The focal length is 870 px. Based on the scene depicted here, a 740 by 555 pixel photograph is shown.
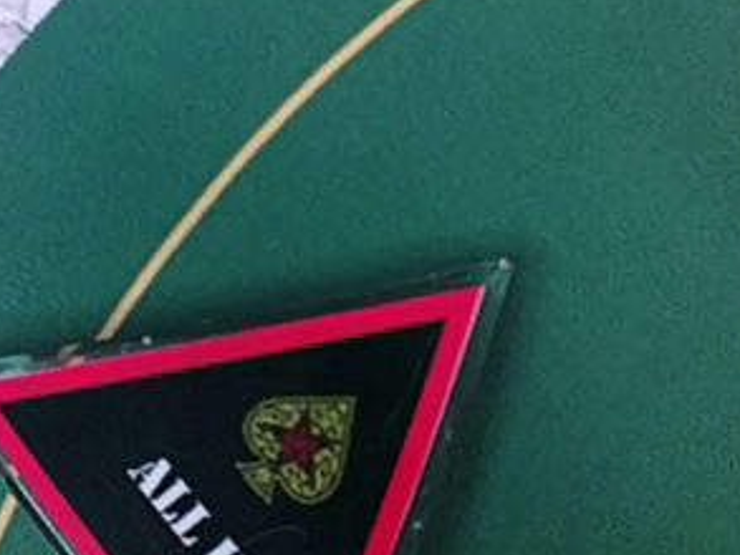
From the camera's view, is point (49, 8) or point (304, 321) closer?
point (304, 321)

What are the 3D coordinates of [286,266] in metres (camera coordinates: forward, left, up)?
(0.106, 0.010, 0.001)

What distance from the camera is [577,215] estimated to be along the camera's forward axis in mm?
106

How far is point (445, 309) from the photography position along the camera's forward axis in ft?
0.30

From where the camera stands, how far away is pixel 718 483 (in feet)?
0.33

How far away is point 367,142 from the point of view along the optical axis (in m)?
0.11

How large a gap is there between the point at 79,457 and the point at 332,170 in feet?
0.15

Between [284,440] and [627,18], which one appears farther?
[627,18]

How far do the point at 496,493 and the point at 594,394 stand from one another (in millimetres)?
17

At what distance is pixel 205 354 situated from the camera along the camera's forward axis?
92 mm

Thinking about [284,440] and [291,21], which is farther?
[291,21]

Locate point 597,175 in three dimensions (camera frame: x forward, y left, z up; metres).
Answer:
(0.107, -0.029, 0.013)

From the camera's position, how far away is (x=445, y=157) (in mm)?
108

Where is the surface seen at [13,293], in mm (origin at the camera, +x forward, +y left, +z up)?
(106, 46, -2)

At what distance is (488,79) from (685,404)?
0.05 m

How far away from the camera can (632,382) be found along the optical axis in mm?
102

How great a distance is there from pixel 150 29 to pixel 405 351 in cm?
5.7

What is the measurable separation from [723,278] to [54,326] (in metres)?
0.09

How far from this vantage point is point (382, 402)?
0.300 ft

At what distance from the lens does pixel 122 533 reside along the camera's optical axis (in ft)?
0.29
